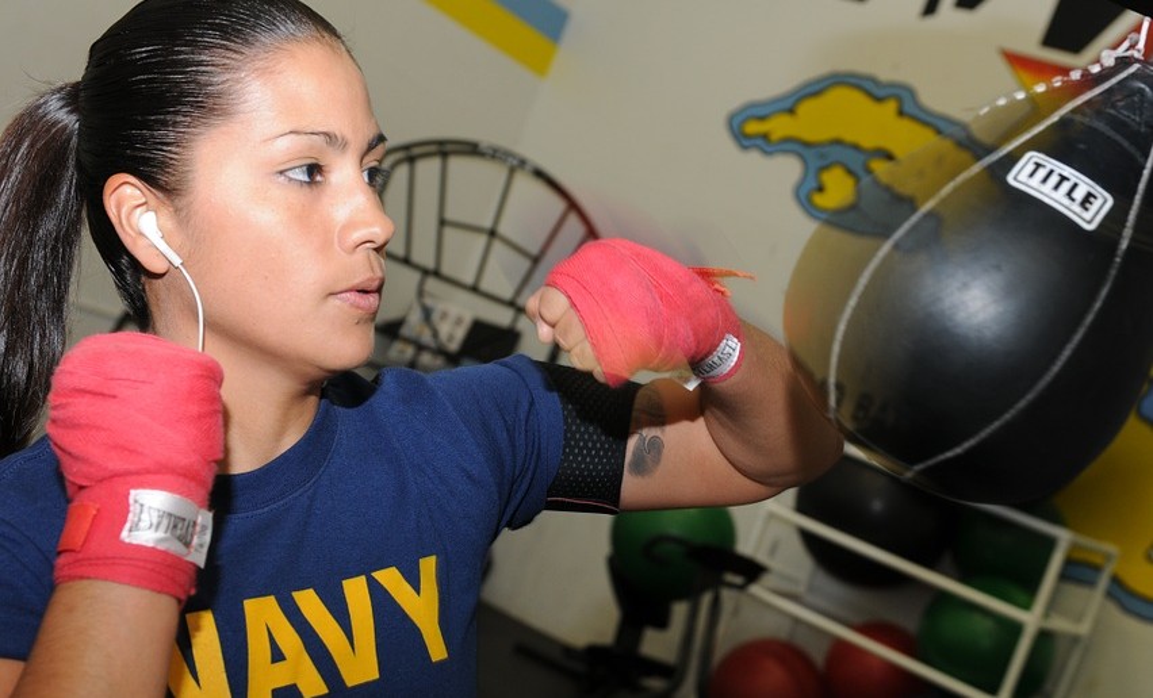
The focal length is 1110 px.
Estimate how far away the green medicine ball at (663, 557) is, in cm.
293.4
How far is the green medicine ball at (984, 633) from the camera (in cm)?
264.6
